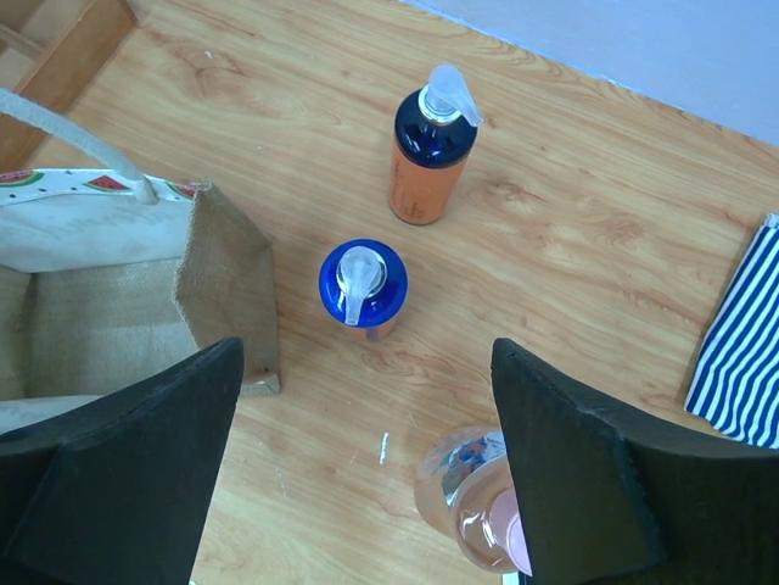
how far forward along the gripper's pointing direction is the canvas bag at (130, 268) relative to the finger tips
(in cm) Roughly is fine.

Only counting the approach direction, the canvas bag at (130, 268) is forward of the fingertip plane by 20 centimeters.

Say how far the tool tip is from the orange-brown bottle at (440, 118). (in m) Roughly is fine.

Straight-line range from the fingertips to the orange-brown bottle at (440, 118): 0.19 meters.

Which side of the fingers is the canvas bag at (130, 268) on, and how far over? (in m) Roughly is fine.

For the fingers to line up with the canvas bag at (130, 268), the hand should shift 0.22 meters left.

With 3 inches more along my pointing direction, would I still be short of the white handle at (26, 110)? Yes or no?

yes

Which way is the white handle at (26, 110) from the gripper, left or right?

To reach the white handle at (26, 110), the hand has to go left.

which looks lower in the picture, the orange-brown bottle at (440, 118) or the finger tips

The finger tips are lower in the picture.

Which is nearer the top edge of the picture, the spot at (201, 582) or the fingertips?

The fingertips are nearer the top of the picture than the spot at (201, 582).

